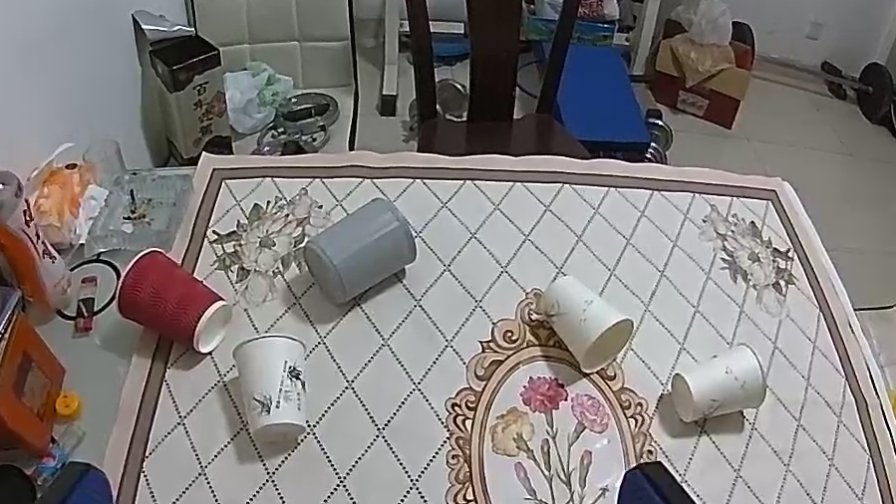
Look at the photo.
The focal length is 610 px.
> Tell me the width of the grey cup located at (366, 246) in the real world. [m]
~0.077 metres
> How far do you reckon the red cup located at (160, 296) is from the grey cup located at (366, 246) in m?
~0.224 metres
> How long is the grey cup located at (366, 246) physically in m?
~0.117 metres
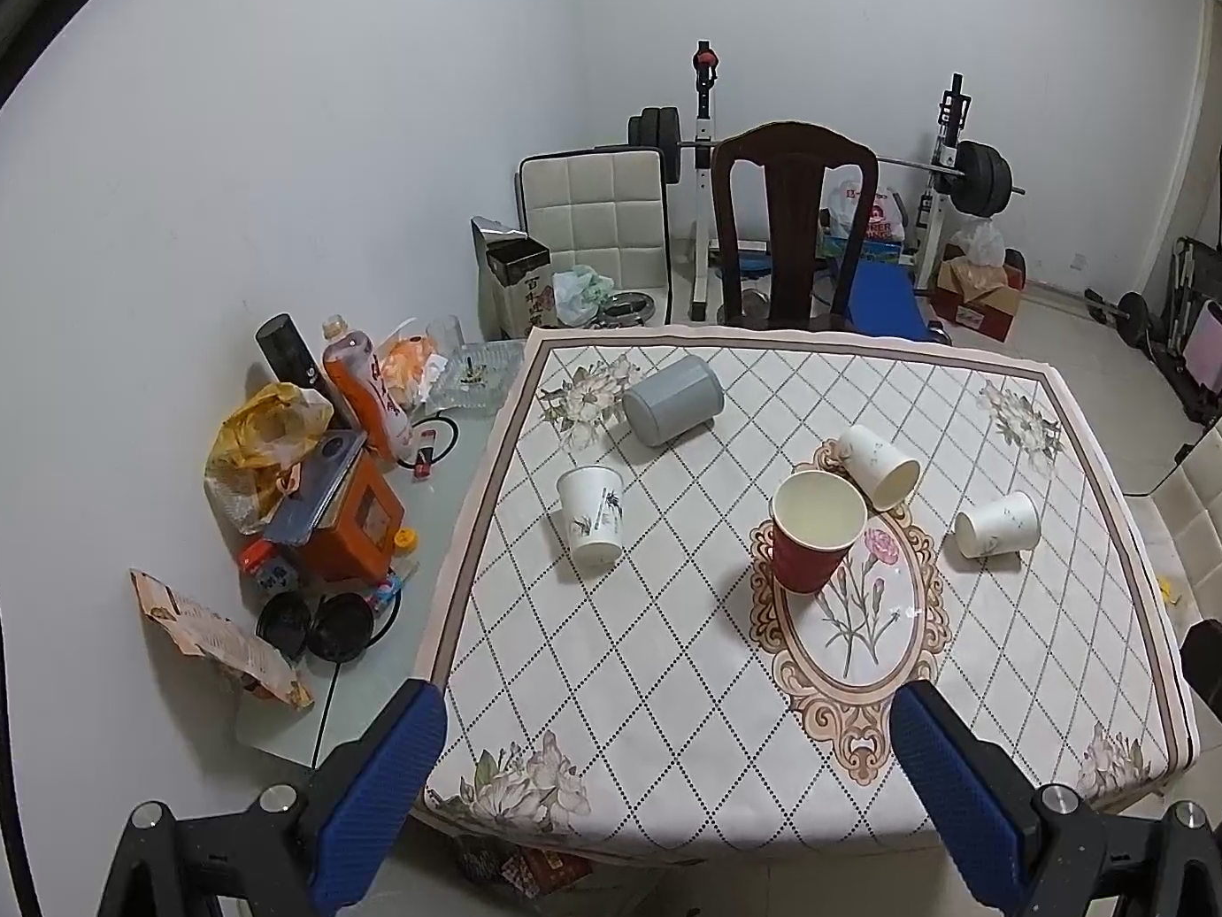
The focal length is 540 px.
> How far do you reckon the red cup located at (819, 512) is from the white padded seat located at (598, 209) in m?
~1.234 metres
